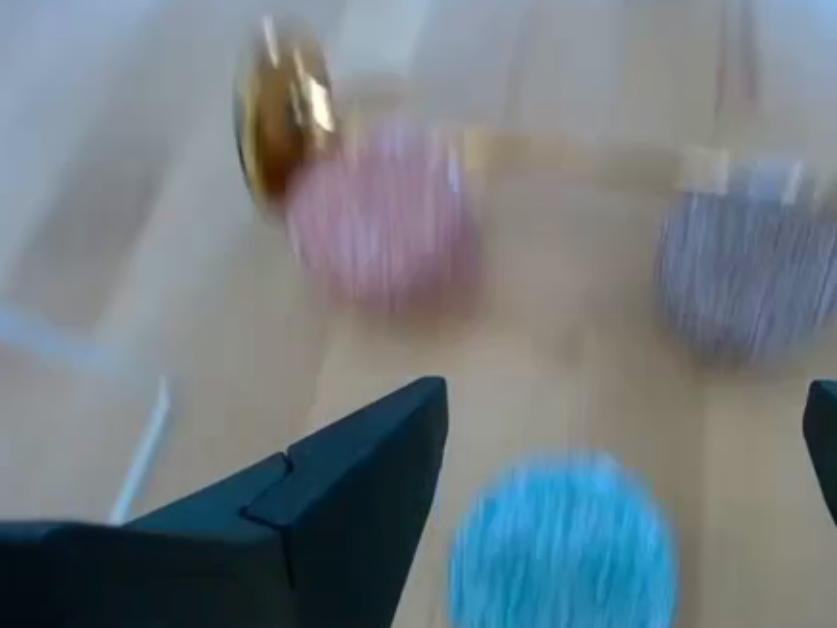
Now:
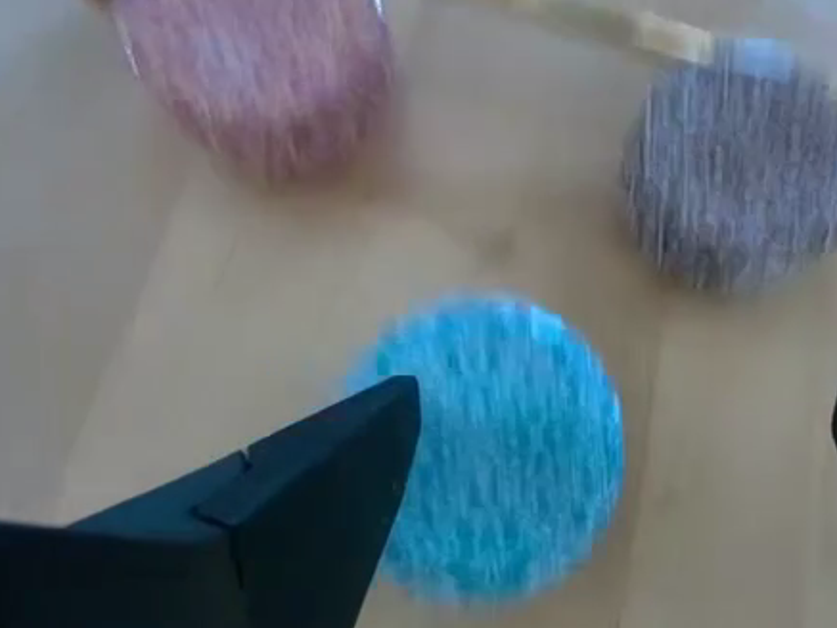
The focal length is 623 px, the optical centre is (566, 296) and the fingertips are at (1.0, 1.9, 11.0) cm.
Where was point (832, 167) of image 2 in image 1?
[815, 260]
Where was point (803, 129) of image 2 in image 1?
[789, 232]
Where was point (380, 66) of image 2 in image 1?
[460, 230]
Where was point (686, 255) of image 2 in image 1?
[707, 345]
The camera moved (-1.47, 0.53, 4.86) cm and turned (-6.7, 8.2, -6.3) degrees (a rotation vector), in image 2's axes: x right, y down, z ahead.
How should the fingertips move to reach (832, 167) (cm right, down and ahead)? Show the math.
Same point in image 1: (815, 260)
Lens distortion: small
With the camera's turn undone = (815, 260) rotated by (6.7, -8.2, 6.3) degrees = (725, 211)
Shift in x = 725 - 832 = -107 px
Pixels from centre = 725 - 566 = 159 px
Depth = (focal length × move right - pixels from centre × move ahead) / shift = (623 × (-1.47) - 159 × 4.86) / (-107) = (-915.81 - 772.74) / (-107) = -1688.55 / (-107) = 15.8 cm
Right of the camera = (x - centre x) × depth / focal length = (832 - 566) × 15.8 / 623 = 6.7 cm
Down from the camera = (y - centre y) × depth / focal length = (167 - 296) × 15.8 / 623 = -3.3 cm
From the fingertips = (right, down, depth) - fingertips = (6.7, -3.3, 15.8) - (1.0, 1.9, 11.0) = (5.7, -5.2, 4.8) cm
Is that point where the fingertips would close? no
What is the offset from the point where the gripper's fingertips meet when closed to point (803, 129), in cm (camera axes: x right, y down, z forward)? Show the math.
Same point in image 1: (789, 232)
Lens distortion: small
With the camera's turn undone = (789, 232) rotated by (6.7, -8.2, 6.3) degrees = (705, 181)
Shift in x = 705 - 803 = -98 px
Pixels from centre = 705 - 566 = 139 px
Depth = (focal length × move right - pixels from centre × move ahead) / shift = (623 × (-1.47) - 139 × 4.86) / (-98) = (-915.81 - 675.54) / (-98) = -1591.35 / (-98) = 16.2 cm
Right of the camera = (x - centre x) × depth / focal length = (803 - 566) × 16.2 / 623 = 6.2 cm
Down from the camera = (y - centre y) × depth / focal length = (129 - 296) × 16.2 / 623 = -4.3 cm
From the fingertips = (right, down, depth) - fingertips = (6.2, -4.3, 16.2) - (1.0, 1.9, 11.0) = (5.2, -6.2, 5.2) cm
Is that point where the fingertips would close? no
